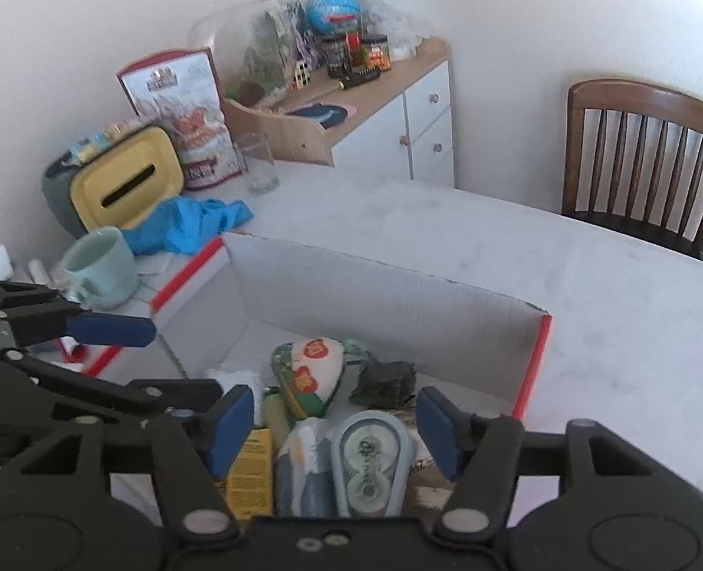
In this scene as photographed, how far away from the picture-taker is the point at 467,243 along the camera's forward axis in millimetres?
485

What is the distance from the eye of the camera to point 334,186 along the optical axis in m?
0.62

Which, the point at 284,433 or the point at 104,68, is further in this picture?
the point at 104,68

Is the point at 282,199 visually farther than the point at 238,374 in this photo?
Yes

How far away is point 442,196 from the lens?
1.834 ft

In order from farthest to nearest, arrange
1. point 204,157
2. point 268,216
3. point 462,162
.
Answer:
point 462,162
point 204,157
point 268,216

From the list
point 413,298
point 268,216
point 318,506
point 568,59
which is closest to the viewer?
point 318,506

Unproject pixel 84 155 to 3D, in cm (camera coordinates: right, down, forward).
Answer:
(-35.9, -17.8, 49.6)

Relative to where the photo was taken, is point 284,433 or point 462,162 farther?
point 462,162

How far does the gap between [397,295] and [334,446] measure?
11.8 centimetres

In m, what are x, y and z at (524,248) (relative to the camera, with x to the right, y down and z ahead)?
(0.192, -0.042, 0.464)

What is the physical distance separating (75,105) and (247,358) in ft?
1.87

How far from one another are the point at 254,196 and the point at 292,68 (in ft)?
1.33

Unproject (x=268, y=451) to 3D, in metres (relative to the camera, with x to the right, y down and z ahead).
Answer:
(-0.060, 0.119, 0.297)

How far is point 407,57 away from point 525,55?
300 millimetres

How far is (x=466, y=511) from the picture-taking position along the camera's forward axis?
5.9cm

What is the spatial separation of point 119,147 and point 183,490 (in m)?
0.59

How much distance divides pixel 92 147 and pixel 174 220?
0.529ft

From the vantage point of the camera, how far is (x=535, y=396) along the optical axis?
33.3 cm

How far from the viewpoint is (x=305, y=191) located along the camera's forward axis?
0.62 metres

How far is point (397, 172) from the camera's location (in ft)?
3.00

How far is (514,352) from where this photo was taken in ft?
0.95

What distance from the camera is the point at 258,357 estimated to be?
405 mm
